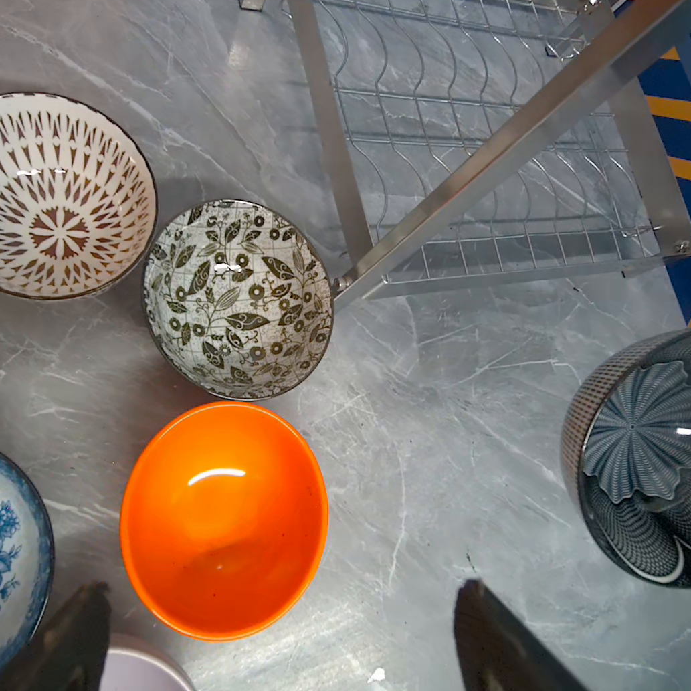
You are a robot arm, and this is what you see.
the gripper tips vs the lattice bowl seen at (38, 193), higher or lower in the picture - Lower.
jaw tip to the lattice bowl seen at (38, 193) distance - 28 centimeters.
